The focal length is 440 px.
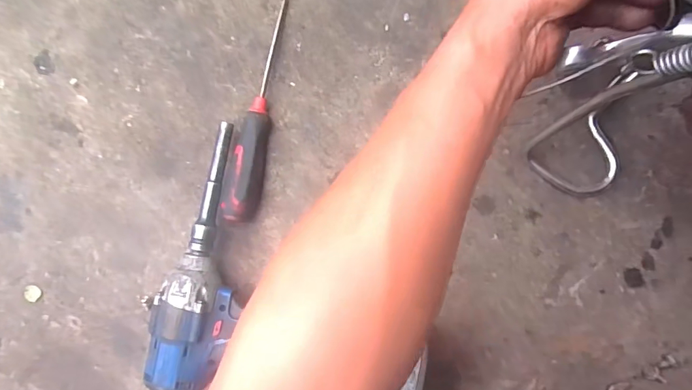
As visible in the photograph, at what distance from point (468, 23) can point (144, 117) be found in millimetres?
362

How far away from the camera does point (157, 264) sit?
44.9 centimetres

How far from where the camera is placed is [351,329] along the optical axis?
16.9 cm

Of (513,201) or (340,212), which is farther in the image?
(513,201)

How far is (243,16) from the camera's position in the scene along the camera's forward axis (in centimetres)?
45.0

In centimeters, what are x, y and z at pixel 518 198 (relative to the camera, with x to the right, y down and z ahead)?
(16.6, 0.3, 43.3)

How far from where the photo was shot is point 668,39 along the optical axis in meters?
0.232

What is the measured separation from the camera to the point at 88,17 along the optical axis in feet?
1.487

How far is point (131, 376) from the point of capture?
0.440 metres

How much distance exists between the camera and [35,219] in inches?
17.87

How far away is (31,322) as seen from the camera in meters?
0.455

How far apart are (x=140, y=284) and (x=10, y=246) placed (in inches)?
5.94

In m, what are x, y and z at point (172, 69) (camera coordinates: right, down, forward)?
(-0.182, -0.132, 0.451)

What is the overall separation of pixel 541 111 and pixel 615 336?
21.8 cm

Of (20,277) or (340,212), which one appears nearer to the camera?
(340,212)

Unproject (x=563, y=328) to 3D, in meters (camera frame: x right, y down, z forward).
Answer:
(0.202, 0.124, 0.422)

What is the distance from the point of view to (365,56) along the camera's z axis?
1.462 feet

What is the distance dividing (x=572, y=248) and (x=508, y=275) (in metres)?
0.064

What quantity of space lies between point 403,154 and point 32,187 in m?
0.439

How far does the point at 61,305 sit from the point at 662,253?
1.959ft
